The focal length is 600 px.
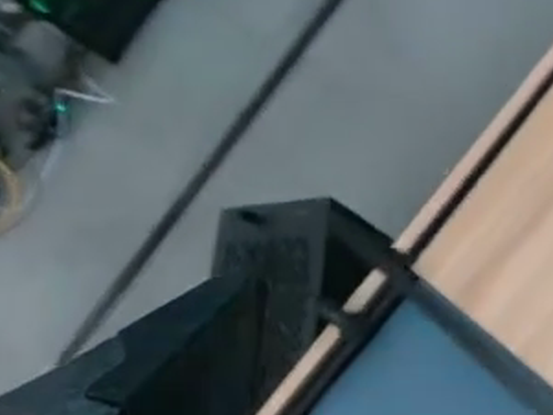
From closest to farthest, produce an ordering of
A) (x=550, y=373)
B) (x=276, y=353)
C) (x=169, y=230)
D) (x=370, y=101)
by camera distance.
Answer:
(x=550, y=373), (x=276, y=353), (x=370, y=101), (x=169, y=230)

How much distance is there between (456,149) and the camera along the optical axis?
133.3 centimetres

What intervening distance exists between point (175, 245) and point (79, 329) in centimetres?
40.7

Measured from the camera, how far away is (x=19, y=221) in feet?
7.545

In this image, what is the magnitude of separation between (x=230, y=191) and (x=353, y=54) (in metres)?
0.518

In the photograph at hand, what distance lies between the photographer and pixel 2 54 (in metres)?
2.259

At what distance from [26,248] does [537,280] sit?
2063mm

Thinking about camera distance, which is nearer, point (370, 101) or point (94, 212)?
point (370, 101)

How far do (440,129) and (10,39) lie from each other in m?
1.688

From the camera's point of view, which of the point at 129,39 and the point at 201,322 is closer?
the point at 201,322

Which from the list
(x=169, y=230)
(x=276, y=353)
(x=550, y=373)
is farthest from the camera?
(x=169, y=230)

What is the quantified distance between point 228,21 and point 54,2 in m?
0.570

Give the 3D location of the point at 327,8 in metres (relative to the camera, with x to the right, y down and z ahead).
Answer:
(0.156, -0.594, 1.749)

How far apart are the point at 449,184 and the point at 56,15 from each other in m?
1.869

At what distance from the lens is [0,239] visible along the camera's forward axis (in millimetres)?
2326

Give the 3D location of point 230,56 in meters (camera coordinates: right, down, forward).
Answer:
(-0.140, -0.485, 1.930)

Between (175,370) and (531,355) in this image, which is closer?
(175,370)

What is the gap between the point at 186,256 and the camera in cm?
173.6

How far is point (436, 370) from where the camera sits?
50.8cm

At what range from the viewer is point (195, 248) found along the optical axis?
5.654 feet

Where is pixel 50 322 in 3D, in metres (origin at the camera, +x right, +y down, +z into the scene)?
(-0.692, 0.356, 1.988)

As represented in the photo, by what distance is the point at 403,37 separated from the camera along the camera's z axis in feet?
5.050

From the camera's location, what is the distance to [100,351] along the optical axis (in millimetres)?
76
